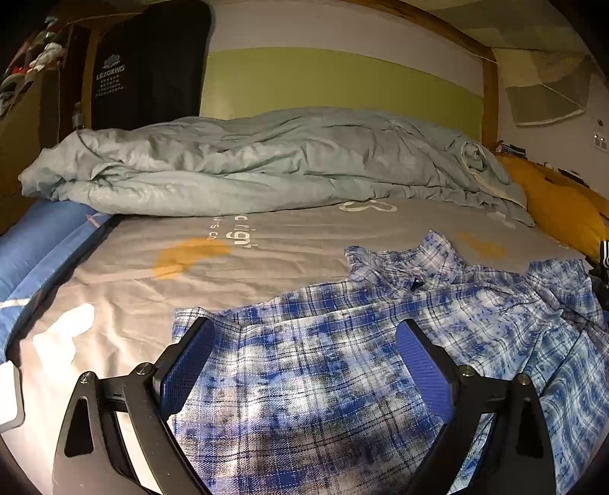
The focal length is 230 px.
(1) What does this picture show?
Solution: A gripper's two jaws reach toward a blue and white plaid shirt spread on a bed, with a rumpled grey-green duvet behind it.
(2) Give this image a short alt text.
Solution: Gripper over plaid shirt on bed
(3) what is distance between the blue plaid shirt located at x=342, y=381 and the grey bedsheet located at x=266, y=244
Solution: Around 274 millimeters
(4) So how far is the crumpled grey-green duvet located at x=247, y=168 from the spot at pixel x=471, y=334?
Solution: Around 538 millimeters
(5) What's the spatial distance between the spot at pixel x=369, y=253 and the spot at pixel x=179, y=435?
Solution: Around 336 millimeters
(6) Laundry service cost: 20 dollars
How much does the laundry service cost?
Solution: The laundry service costs 20 dollars.
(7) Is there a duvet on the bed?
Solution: Yes, there is a duvet on the bed.
